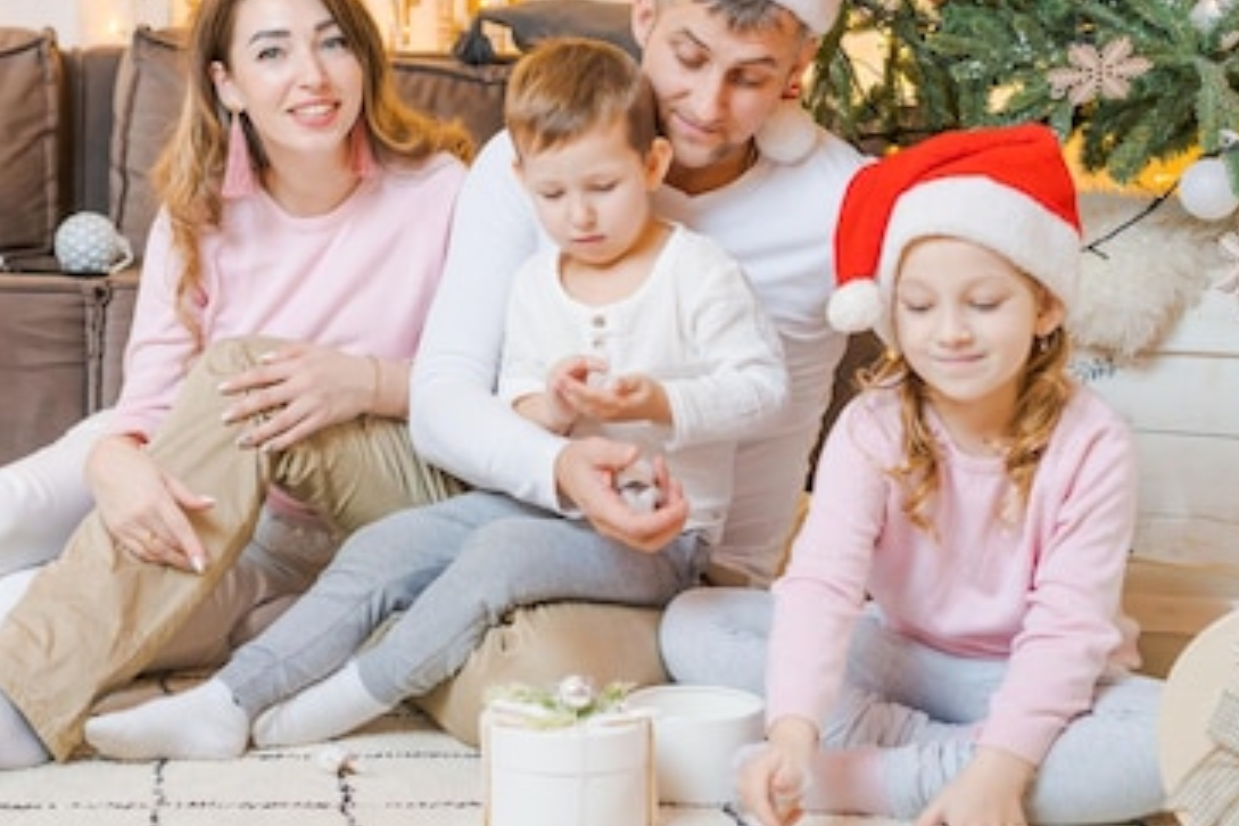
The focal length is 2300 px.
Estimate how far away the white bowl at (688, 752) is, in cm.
214.5
